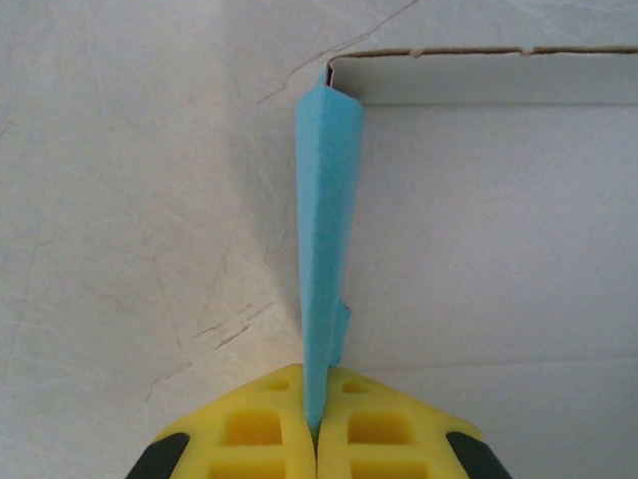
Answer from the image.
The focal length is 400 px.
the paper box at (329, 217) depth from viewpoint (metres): 0.057
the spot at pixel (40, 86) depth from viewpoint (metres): 0.081
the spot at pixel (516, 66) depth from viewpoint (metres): 0.089
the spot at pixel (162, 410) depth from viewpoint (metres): 0.097
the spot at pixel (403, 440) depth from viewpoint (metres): 0.069
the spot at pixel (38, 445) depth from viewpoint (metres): 0.096
